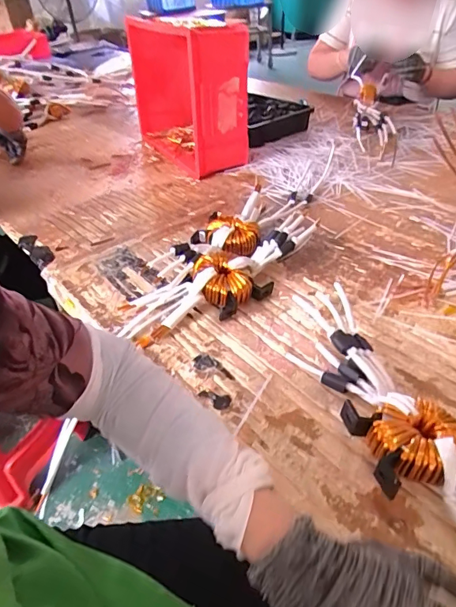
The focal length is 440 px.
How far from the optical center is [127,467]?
1.25 m

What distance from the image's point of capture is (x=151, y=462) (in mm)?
352

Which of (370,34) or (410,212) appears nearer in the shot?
(410,212)

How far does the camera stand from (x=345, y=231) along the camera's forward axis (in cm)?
80.4

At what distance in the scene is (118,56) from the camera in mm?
2485

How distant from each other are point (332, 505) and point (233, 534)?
0.16 meters

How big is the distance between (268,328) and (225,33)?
25.83 inches

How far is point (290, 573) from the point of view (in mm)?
263

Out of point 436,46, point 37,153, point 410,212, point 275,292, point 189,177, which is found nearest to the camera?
point 275,292

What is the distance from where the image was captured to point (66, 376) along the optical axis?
32.6 centimetres

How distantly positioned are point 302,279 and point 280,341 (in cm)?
14.6

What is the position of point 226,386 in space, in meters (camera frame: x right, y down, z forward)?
(-0.002, 0.103, 0.538)

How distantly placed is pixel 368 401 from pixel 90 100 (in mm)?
1456

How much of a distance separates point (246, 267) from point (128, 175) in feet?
1.87

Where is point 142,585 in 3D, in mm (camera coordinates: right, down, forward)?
(-84, 275, 419)

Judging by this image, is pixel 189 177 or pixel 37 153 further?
pixel 37 153

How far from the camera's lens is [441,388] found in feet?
1.70

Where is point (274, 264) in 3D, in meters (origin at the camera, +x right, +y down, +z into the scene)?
(0.078, -0.065, 0.733)

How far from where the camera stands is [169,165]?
1.11 m

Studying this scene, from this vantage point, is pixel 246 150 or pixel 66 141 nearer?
pixel 246 150

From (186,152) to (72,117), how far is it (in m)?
0.69

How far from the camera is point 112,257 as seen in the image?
782 millimetres

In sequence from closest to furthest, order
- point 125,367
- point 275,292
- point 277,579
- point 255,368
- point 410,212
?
1. point 277,579
2. point 125,367
3. point 255,368
4. point 275,292
5. point 410,212
